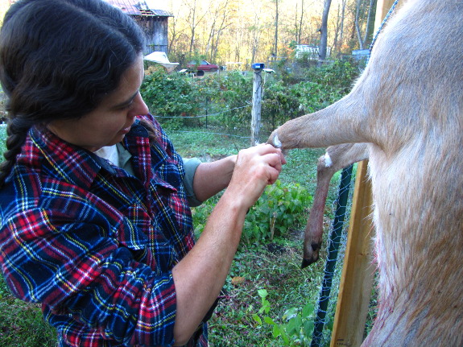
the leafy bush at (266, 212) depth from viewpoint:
3.0 m
